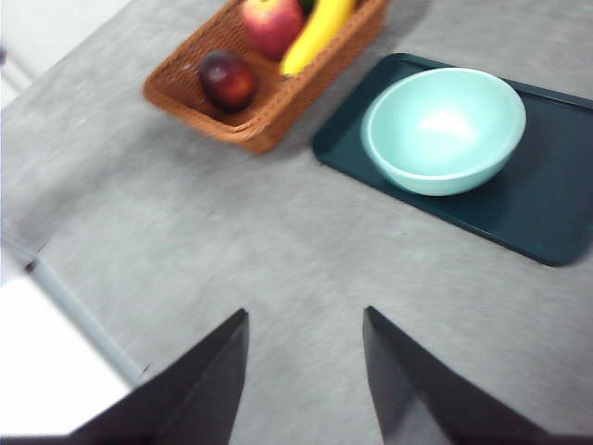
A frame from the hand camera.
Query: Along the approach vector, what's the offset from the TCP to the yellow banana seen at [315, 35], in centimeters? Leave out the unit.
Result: 39.4
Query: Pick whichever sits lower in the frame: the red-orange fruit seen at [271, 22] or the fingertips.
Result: the fingertips
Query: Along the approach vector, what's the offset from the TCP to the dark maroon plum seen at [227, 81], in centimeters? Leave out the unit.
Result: 38.0
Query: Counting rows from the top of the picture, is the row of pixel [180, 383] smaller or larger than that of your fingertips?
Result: larger
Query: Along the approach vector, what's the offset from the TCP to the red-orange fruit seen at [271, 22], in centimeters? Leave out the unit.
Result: 42.6
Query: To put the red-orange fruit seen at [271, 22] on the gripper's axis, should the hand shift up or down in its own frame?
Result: up
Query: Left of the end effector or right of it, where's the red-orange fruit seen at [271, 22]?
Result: left
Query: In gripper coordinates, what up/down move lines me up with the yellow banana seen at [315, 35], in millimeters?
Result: up 95
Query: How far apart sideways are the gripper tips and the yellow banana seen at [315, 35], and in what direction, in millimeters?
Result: right 12
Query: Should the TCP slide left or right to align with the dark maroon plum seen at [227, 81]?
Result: left
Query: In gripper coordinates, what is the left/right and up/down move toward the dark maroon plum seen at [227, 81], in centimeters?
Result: left 8.4, then up 4.9
